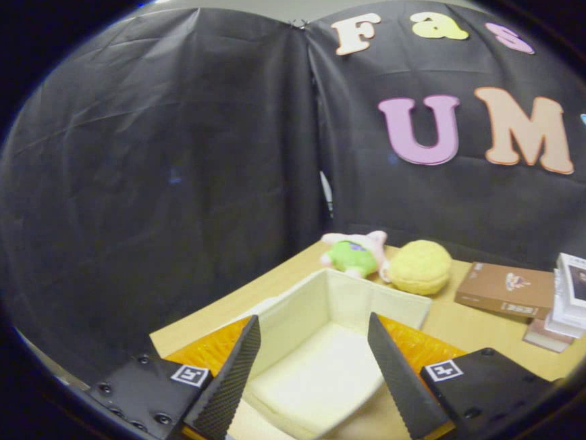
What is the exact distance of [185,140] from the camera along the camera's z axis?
0.594m

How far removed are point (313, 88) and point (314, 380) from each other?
1.250 meters

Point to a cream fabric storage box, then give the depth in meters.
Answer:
(345,299), 0.368 meters

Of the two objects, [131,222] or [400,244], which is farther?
[400,244]

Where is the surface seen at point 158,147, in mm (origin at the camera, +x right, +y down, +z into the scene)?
(-402, -249, 538)

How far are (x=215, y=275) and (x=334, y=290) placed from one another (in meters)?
0.459

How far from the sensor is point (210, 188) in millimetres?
670

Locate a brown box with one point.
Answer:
(504,288)

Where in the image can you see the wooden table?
(479, 332)

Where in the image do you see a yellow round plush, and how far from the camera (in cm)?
(420,267), 43.9 cm

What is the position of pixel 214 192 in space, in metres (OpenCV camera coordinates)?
(-0.254, -0.104, 0.679)

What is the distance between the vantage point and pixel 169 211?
0.578 metres

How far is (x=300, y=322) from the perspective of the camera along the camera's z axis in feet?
1.165

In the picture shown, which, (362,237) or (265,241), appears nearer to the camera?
(362,237)

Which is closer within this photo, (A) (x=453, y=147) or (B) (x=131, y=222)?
(B) (x=131, y=222)

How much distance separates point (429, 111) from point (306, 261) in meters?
0.777

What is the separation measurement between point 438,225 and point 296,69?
1029 millimetres

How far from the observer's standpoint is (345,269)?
563mm

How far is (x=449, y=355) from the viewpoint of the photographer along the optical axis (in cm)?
6.6

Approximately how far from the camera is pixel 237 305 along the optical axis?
56.0 cm

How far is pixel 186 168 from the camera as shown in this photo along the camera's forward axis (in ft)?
1.997
